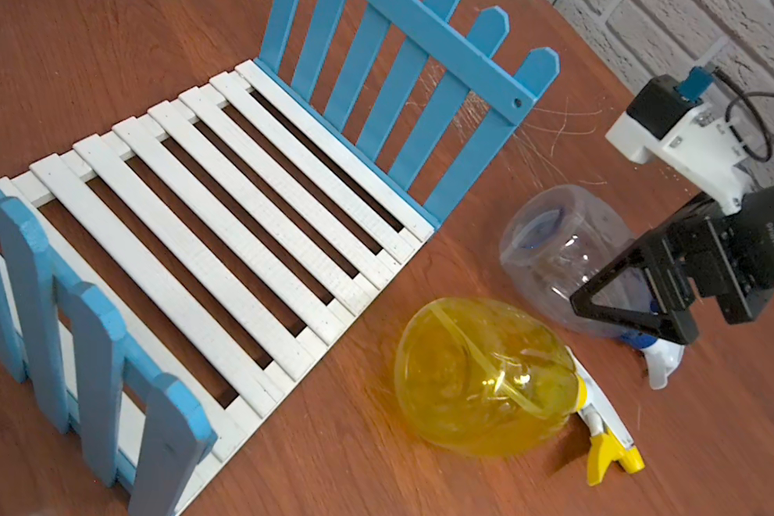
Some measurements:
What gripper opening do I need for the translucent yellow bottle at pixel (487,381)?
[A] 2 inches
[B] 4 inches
B

